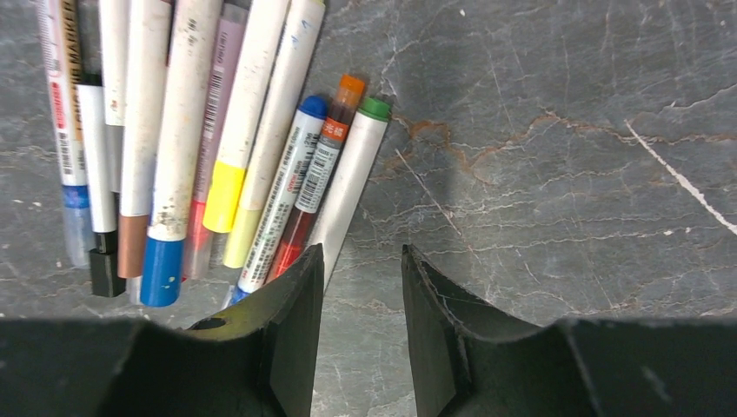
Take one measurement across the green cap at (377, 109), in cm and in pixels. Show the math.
Real size ≈ 1.1 cm
Edges: (361, 104), (389, 113)
Size in pixels = sqrt((389 - 361)^2 + (113 - 104)^2) = 29 px
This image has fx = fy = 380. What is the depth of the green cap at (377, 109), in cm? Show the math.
Distance from the camera = focal length * real size / size in pixels = 380 * 1.1 / 29 = 14.4 cm
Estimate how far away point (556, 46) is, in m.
0.140
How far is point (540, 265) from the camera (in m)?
0.164
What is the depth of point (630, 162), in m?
0.148
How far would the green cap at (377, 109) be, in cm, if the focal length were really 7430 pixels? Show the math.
Distance from the camera = focal length * real size / size in pixels = 7430 * 1.1 / 29 = 281.8 cm
